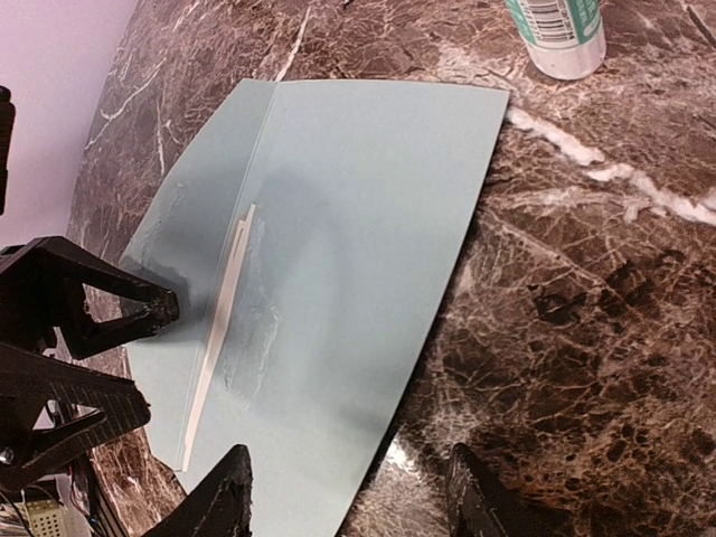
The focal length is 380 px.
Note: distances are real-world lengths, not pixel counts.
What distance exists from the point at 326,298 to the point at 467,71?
8.7 centimetres

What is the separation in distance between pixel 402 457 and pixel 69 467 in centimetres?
48.7

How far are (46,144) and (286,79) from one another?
51.8cm

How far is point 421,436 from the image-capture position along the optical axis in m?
0.10

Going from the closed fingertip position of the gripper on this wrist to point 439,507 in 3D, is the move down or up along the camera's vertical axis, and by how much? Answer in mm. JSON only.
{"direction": "down", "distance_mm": 18}

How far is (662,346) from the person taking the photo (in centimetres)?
6.6

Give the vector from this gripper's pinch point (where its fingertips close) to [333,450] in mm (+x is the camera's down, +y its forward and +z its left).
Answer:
(9, 25, 5)

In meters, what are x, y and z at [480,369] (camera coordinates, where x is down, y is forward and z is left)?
(0.026, 0.095, -0.035)

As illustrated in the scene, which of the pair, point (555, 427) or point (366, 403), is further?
point (366, 403)

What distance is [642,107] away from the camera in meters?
0.07

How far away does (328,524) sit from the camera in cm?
11.7

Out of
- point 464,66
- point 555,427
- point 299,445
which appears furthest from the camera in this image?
point 299,445

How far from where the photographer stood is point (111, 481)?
0.28 meters

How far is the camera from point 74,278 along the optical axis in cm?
14.8

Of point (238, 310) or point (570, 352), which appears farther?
point (238, 310)

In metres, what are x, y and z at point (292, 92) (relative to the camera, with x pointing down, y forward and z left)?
(-0.077, 0.154, 0.024)

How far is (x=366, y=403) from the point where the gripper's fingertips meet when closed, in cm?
2.3

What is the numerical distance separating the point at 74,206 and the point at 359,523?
54.2 centimetres

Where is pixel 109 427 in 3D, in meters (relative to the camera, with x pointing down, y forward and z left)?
(0.053, 0.104, 0.080)

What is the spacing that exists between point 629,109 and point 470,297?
0.07m

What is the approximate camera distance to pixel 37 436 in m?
0.10

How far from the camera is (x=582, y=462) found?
0.07 m

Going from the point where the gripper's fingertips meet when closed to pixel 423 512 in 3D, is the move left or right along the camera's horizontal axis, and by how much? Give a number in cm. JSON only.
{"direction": "right", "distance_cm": 2.3}

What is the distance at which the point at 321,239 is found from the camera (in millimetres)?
132

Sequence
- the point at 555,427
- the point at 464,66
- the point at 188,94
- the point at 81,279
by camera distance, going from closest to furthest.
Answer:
the point at 555,427 < the point at 464,66 < the point at 81,279 < the point at 188,94

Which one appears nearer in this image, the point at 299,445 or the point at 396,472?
the point at 396,472

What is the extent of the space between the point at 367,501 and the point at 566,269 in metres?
0.09
